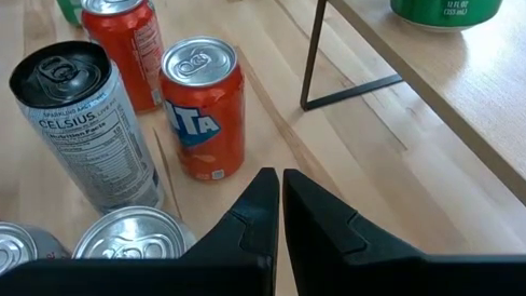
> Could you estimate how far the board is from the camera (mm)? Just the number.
212
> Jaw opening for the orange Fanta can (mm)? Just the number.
60
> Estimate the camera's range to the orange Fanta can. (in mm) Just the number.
247
